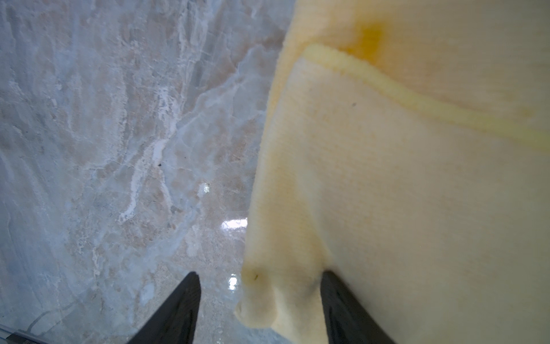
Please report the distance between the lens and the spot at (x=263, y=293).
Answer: 10.0 centimetres
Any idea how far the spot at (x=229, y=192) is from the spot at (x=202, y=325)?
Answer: 12.8 centimetres
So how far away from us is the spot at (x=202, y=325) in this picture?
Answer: 17.1 centimetres
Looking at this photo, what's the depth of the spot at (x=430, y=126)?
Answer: 6.8 centimetres
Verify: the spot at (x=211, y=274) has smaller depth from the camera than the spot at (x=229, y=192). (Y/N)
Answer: N
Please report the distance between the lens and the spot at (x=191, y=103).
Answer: 11.6 centimetres
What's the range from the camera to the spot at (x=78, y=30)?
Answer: 12.9 centimetres
